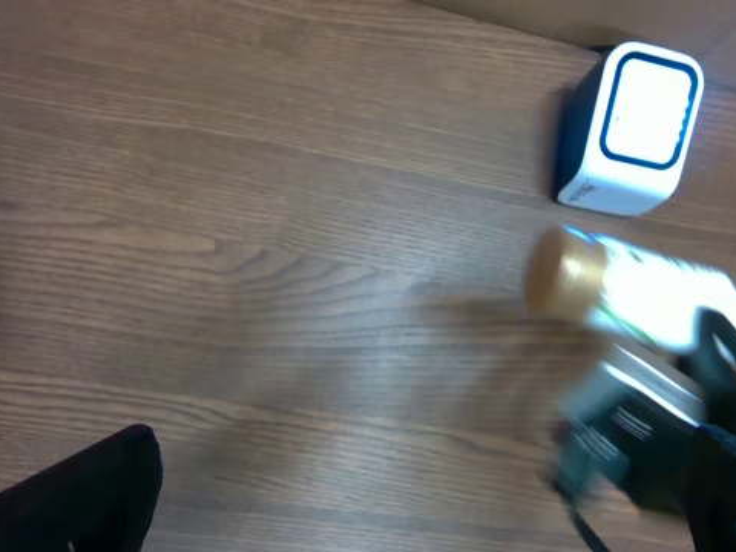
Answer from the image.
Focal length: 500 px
Question: Tell me how much farther the gripper must advance to line up with the white Pantene tube. (in mm) Leave out the unit.
Answer: 165

Question: Does the white Pantene tube lie on the left-hand or right-hand side of the gripper?
Answer: right

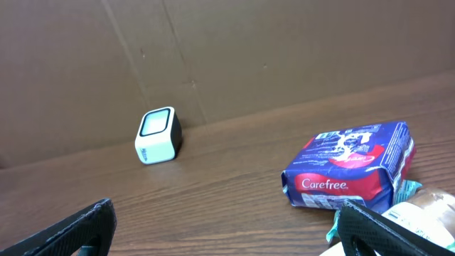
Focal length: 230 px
Question: Tell me how much farther the gripper must advance to line up with the white barcode scanner. (in mm) Leave out the unit.
Answer: 388

Question: Does the white barcode scanner lie on the left-hand or right-hand side of the gripper?
Answer: left

